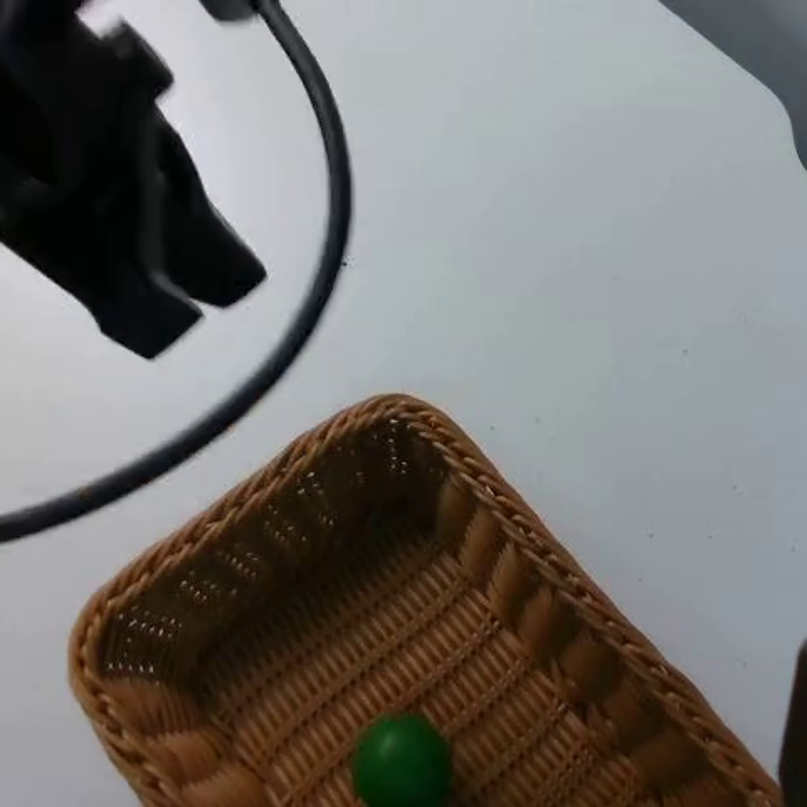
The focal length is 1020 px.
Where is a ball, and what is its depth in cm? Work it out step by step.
Position in the image: (402, 762)
Edge pixels: (352, 759), (451, 759)
Apparent size = 451 - 352 = 99 px
Physical size ≈ 4.2 cm
Distance from the camera = focal length * physical size / apparent size = 1020 * 4.2 / 99 = 43.3 cm
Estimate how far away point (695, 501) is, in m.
0.525
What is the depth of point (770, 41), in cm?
65.8
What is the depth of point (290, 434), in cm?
53.1
